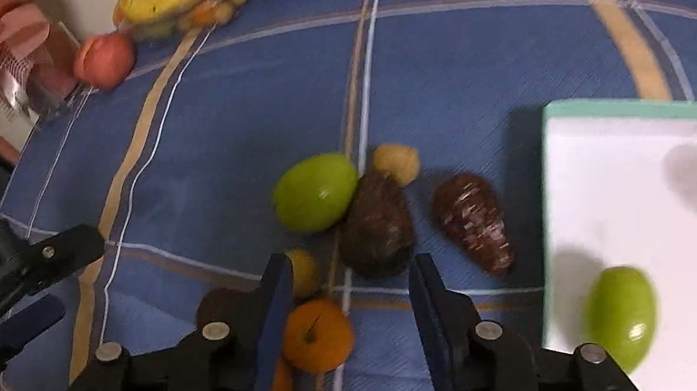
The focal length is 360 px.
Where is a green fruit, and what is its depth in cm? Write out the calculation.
Position in the image: (314, 192)
Edges: (283, 224), (348, 160)
Apparent size = √((348 − 283)² + (224 − 160)²) = 91 px
Physical size ≈ 5.0 cm
Distance from the camera = focal length × physical size ÷ apparent size = 360 × 5.0 ÷ 91 = 19.8 cm
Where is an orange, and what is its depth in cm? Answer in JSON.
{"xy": [317, 336], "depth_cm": 15.5}
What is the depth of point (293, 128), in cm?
25.4
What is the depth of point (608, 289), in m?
0.12
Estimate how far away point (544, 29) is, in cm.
22.8
